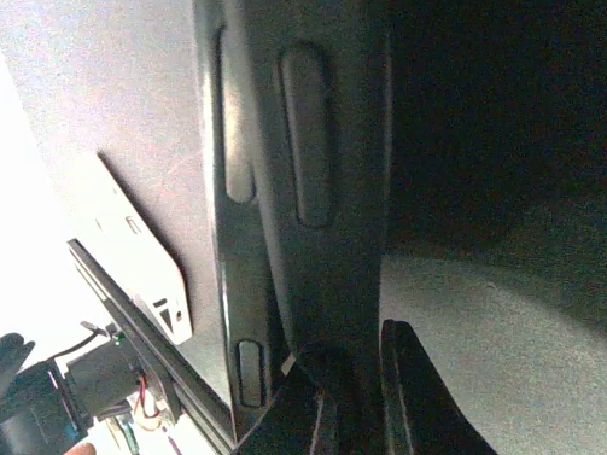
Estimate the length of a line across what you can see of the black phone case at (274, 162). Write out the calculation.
True size ≈ 2.3 cm
Endpoints: (207, 167), (388, 154)
Size in pixels = √((388 - 207)² + (167 - 154)²) = 181 px
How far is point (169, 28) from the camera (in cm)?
18.4
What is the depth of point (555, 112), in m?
0.08
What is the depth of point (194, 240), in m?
0.25
